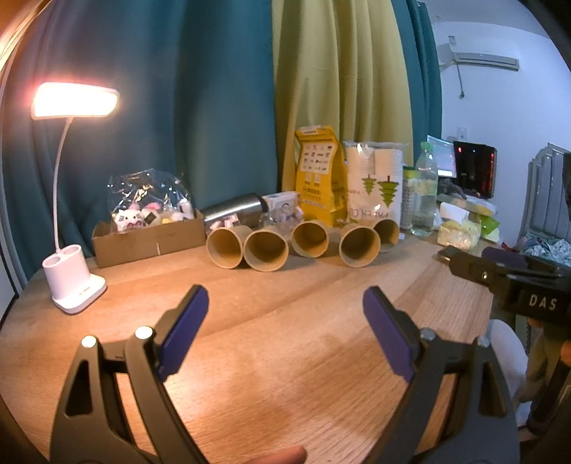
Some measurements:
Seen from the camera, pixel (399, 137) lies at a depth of 811 mm.
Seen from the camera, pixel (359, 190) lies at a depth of 497 mm.
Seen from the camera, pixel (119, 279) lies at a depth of 303 mm.
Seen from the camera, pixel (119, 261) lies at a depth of 348 mm.
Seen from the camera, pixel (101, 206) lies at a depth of 364 mm.
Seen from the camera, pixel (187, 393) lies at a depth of 142 mm.
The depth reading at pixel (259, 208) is 531 mm.
